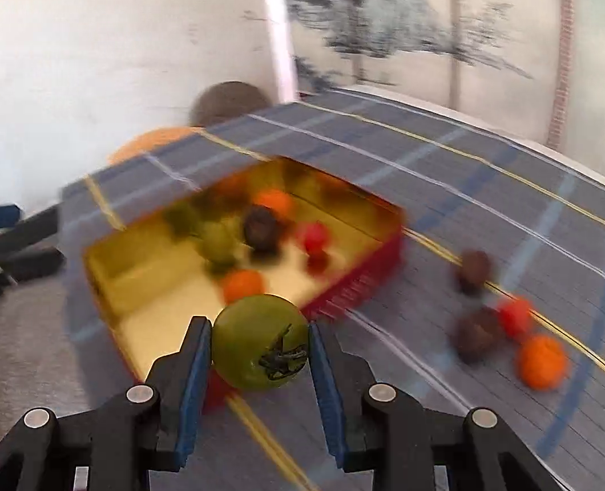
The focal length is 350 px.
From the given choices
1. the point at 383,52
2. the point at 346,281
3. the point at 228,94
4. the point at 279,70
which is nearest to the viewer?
the point at 346,281

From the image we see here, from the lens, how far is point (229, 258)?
12.03 inches

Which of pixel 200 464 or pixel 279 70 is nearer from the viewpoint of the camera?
pixel 200 464

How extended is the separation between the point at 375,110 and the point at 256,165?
0.361m

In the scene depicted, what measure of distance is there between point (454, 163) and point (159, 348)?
42.0 centimetres

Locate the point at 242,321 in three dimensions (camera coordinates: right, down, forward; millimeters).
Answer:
(-20, 25, 113)

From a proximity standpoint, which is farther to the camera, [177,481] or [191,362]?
[177,481]

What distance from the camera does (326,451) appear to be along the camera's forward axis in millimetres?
182

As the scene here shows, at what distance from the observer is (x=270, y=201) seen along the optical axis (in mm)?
338

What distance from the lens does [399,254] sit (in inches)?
11.05

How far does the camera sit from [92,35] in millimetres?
1156

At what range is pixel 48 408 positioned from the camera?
0.783 meters

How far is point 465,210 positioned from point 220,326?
328mm

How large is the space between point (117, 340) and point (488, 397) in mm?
246

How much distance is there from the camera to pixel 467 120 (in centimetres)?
57.0

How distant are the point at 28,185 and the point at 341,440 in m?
1.844

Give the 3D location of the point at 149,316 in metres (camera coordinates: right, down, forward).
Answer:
(-0.127, 0.061, 0.271)

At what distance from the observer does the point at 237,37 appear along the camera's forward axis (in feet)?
5.171

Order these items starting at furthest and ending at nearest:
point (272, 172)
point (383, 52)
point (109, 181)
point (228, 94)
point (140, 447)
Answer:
point (228, 94) → point (383, 52) → point (109, 181) → point (272, 172) → point (140, 447)

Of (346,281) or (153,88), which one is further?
(153,88)

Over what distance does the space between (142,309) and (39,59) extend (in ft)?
5.089

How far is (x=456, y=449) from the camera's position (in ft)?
0.212

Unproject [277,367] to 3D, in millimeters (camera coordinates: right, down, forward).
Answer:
(-8, 40, 111)
